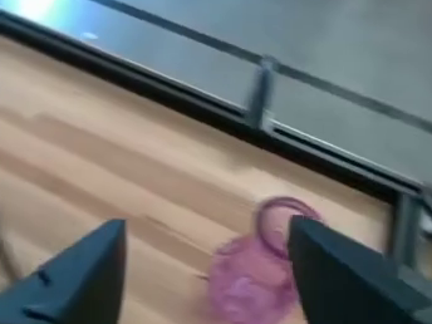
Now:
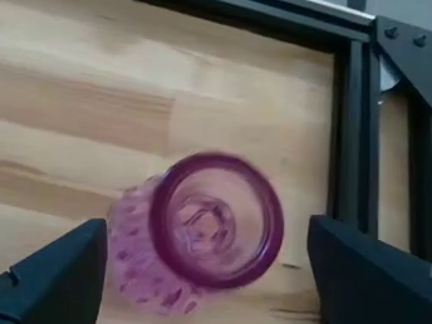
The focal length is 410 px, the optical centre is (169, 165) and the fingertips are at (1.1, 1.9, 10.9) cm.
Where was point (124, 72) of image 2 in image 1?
[239, 184]
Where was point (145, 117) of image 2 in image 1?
[246, 213]
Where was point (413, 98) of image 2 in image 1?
out of view
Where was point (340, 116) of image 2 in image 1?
[392, 245]
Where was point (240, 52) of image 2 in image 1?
[319, 187]
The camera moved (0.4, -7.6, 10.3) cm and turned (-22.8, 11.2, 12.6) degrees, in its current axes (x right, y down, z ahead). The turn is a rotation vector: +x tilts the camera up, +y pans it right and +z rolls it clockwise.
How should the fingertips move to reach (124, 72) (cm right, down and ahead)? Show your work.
Same point in image 1: (239, 184)
Lens distortion: small
With the camera's turn undone = (239, 184) rotated by (22.8, -11.2, -12.6) degrees = (143, 8)
Disparity in y = 8 - 72 = -64 px
Pixels from centre = 8 - 165 = -157 px
Depth = (focal length · move down - pixels from centre · move ahead) / disparity = (410 · (-7.6) - (-157) · 10.3) / (-64) = (-3116 - (-1617.1)) / (-64) = -1498.9 / (-64) = 23.4 cm
Right of the camera = (x - centre x) · depth / focal length = (124 - 169) · 23.4 / 410 = -2.6 cm
Down from the camera = (y - centre y) · depth / focal length = (72 - 165) · 23.4 / 410 = -5.3 cm
Offset = (right, down, depth) - fingertips = (-2.6, -5.3, 23.4) - (1.1, 1.9, 10.9) = (-3.7, -7.2, 12.5) cm
Between the fingers? no
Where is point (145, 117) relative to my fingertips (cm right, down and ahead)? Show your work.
Same point in image 1: (246, 213)
Lens distortion: small
With the camera's turn undone = (246, 213) rotated by (22.8, -11.2, -12.6) degrees = (156, 38)
Disparity in y = 38 - 117 = -79 px
Pixels from centre = 38 - 165 = -127 px
Depth = (focal length · move down - pixels from centre · move ahead) / disparity = (410 · (-7.6) - (-127) · 10.3) / (-79) = (-3116 - (-1308.1)) / (-79) = -1807.9 / (-79) = 22.9 cm
Right of the camera = (x - centre x) · depth / focal length = (145 - 169) · 22.9 / 410 = -1.3 cm
Down from the camera = (y - centre y) · depth / focal length = (117 - 165) · 22.9 / 410 = -2.7 cm
Offset = (right, down, depth) - fingertips = (-1.3, -2.7, 22.9) - (1.1, 1.9, 10.9) = (-2.4, -4.6, 12.0) cm
Between the fingers? no
